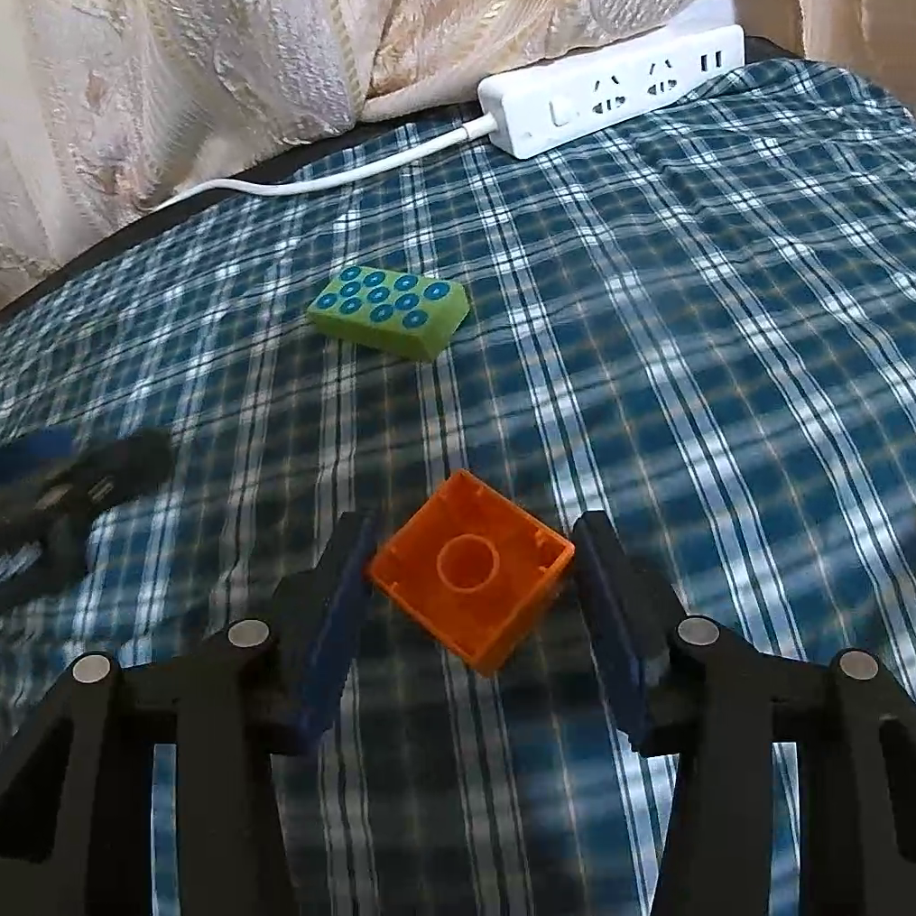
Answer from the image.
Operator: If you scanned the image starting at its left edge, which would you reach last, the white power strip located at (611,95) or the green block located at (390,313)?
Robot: the white power strip
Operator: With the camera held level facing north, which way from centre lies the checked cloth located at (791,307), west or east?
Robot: east
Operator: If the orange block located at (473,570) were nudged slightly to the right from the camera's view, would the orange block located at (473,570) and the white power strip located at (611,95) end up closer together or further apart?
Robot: closer together
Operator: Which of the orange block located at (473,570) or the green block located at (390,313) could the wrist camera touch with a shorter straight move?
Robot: the orange block
